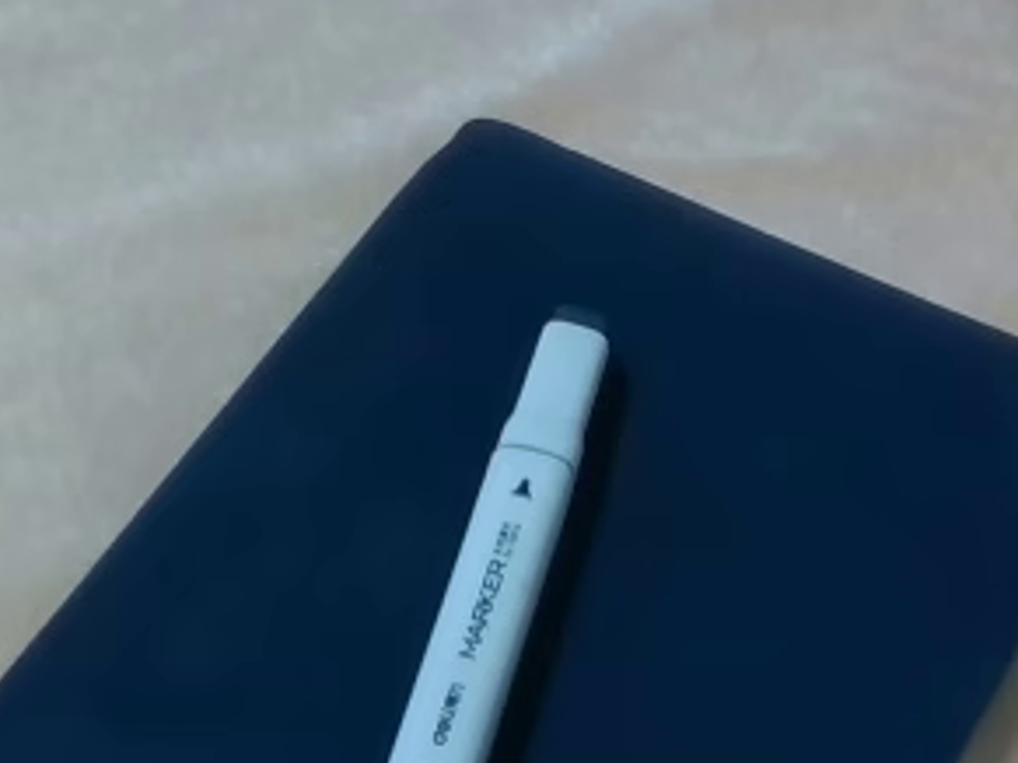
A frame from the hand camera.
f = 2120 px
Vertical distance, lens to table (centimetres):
33.8
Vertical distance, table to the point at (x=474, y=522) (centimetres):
2.2
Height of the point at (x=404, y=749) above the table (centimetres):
2.1
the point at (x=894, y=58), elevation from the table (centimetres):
0.0
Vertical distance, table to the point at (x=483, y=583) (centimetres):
2.4
